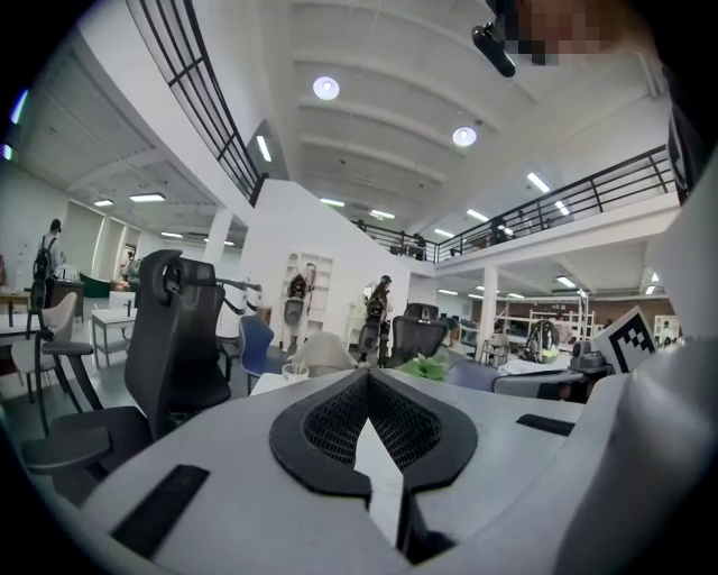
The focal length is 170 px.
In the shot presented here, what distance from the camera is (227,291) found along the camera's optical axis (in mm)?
2019

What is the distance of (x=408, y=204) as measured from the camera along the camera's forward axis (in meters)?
6.88

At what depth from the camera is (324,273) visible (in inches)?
132.74

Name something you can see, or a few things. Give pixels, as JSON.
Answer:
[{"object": "clear cup", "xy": [294, 372]}]

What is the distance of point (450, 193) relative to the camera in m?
5.42

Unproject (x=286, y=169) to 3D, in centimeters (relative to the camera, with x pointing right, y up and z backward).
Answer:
(-232.8, 360.1, -432.6)

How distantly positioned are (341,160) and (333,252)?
12.860 ft

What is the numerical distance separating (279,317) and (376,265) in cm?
227.1

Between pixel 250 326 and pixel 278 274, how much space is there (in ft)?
7.01

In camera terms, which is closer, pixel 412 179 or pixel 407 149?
pixel 407 149

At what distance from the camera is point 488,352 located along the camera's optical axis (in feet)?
9.19

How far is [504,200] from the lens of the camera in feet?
15.24

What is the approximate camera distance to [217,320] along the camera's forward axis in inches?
38.38

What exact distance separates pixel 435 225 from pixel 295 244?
654.5cm

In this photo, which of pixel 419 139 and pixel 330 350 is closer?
pixel 330 350

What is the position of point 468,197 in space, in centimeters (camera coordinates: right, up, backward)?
(362.4, 307.6, -488.1)

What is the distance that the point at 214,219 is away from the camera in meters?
2.27

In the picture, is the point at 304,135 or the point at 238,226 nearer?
the point at 238,226
